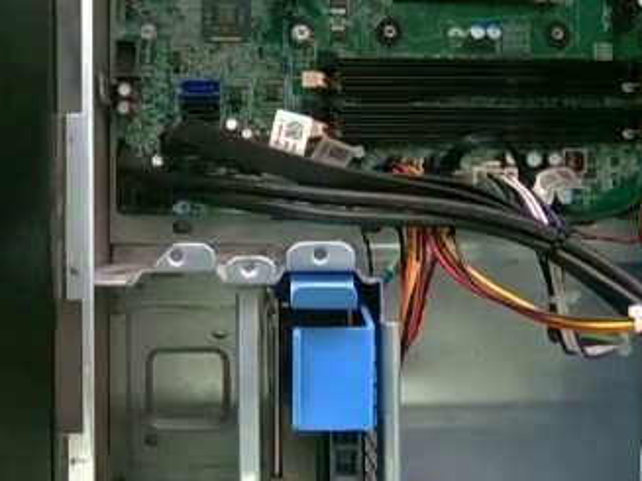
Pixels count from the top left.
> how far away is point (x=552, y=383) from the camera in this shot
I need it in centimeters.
approx. 36.6 cm
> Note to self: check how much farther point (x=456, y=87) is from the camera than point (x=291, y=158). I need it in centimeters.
approx. 7.0 cm
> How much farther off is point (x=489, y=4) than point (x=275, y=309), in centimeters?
approx. 14.1 cm
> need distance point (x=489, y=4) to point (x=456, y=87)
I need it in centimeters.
approx. 4.1 cm
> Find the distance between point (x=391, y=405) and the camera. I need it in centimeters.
approx. 20.8 cm
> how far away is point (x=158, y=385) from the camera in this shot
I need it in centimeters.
approx. 34.6 cm
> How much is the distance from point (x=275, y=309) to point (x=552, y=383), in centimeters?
approx. 20.7 cm
